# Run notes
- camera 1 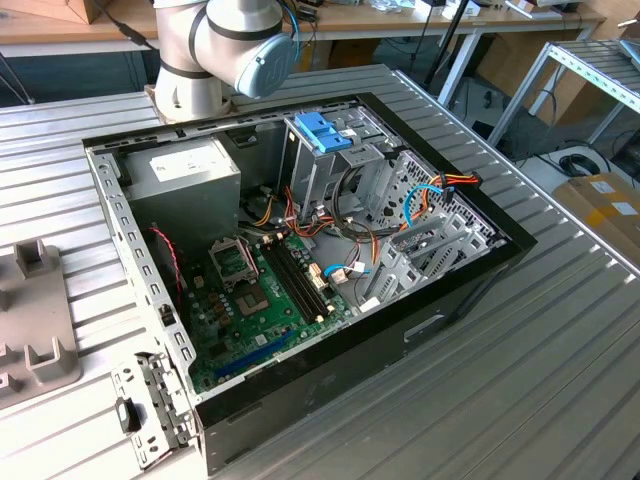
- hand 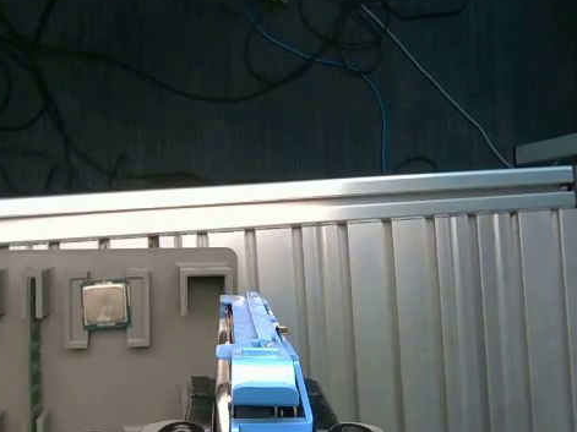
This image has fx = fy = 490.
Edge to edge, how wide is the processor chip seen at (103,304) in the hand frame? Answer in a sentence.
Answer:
In reality, the processor chip seen at (103,304) in the hand frame is 3.4 centimeters wide.
